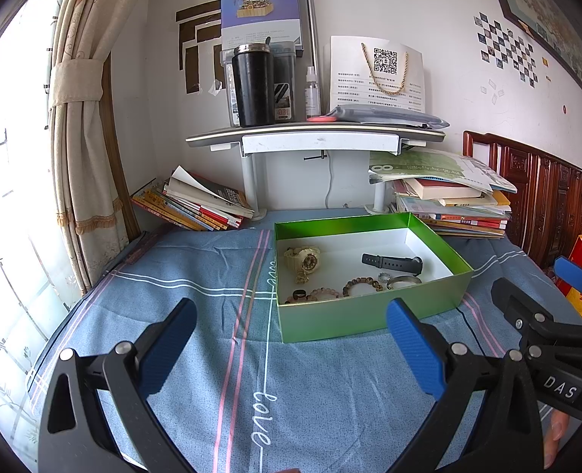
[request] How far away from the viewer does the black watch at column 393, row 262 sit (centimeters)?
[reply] ~36.7 cm
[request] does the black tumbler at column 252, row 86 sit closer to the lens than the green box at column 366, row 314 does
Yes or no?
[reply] no
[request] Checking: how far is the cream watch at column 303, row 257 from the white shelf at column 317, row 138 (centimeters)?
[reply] ~19.1 cm
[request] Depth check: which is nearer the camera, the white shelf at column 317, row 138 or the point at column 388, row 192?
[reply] the white shelf at column 317, row 138
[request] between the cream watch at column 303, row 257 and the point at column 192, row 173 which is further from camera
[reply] the point at column 192, row 173
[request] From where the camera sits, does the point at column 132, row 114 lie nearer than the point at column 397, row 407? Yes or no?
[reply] no
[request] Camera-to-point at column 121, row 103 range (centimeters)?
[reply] ~40.8 cm
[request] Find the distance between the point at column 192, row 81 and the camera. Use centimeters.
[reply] ~51.0 cm
